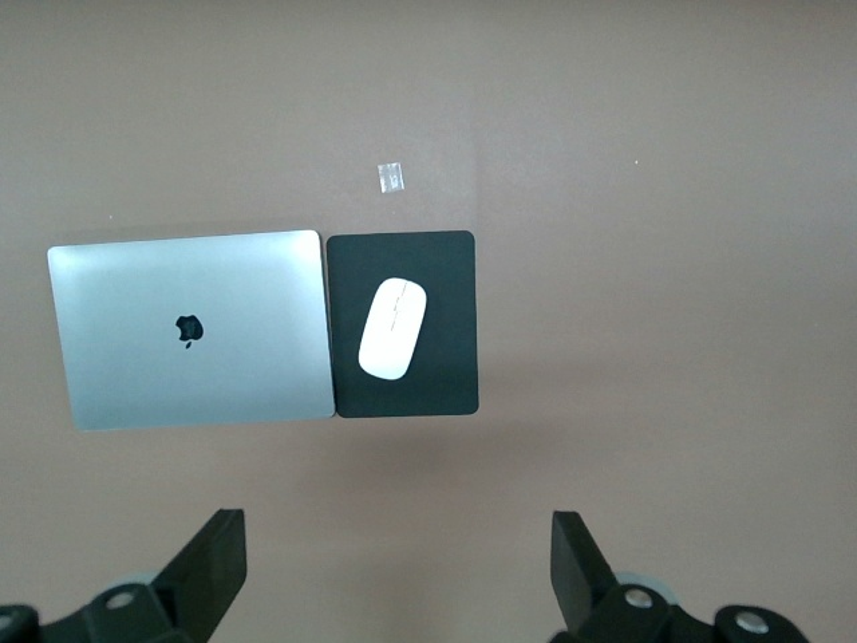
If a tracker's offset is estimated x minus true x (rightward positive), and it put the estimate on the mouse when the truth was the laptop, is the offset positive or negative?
positive
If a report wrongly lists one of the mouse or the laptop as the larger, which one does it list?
the mouse
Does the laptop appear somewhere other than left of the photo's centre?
no
